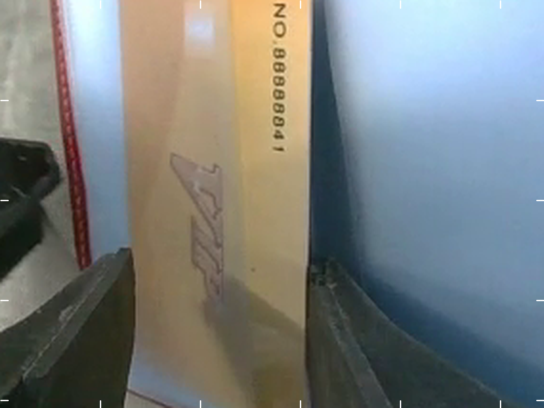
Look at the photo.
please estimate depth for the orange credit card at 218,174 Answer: around 13.8cm
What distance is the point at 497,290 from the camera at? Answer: around 11.4cm
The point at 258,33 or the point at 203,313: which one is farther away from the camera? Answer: the point at 203,313
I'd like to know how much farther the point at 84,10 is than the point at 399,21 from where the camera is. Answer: around 4.1cm
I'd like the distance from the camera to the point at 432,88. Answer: around 11.3cm
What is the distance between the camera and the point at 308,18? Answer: around 11.7cm
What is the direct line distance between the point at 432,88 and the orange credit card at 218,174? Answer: around 4.1cm
